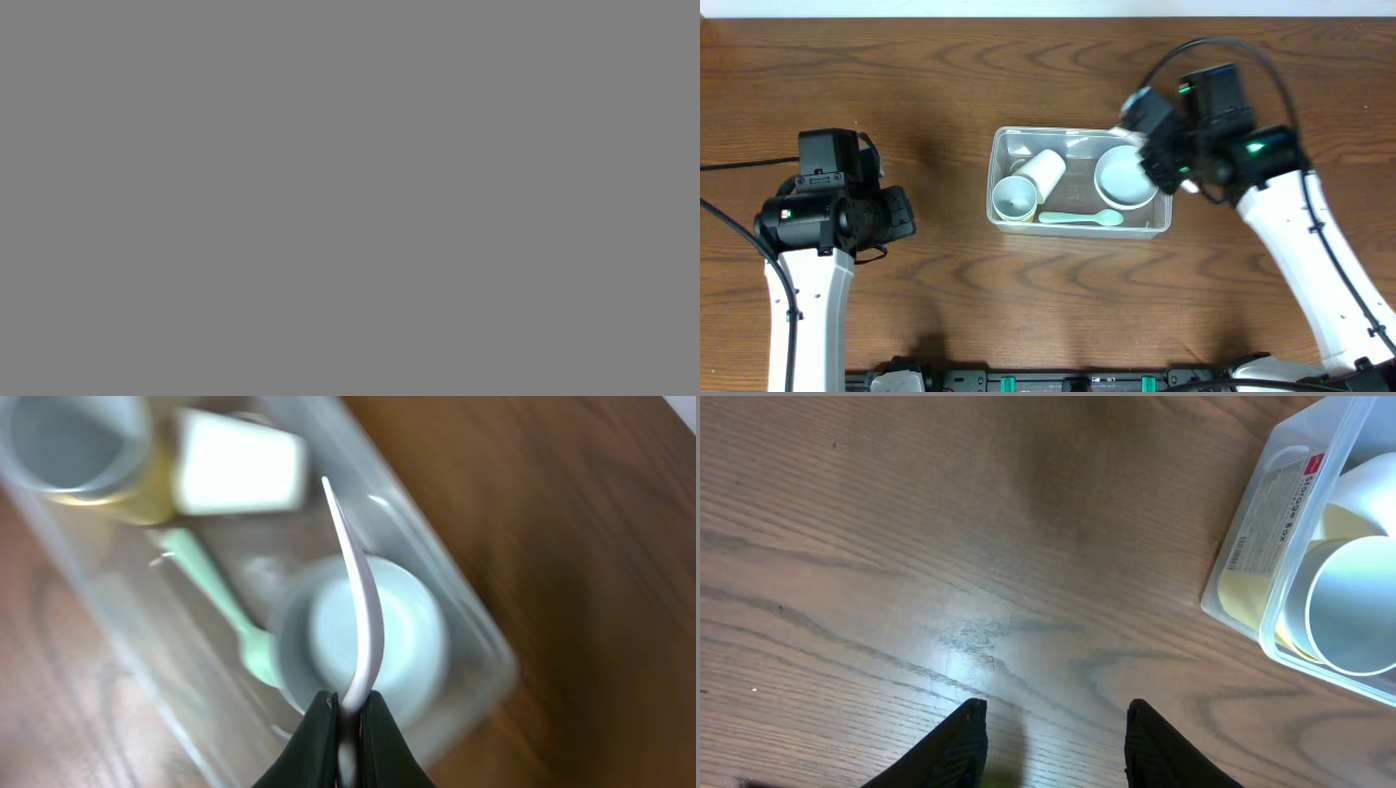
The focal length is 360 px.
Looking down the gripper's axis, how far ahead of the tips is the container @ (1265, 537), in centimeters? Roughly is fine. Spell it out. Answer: fifteen centimetres
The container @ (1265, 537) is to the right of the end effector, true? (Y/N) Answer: Y
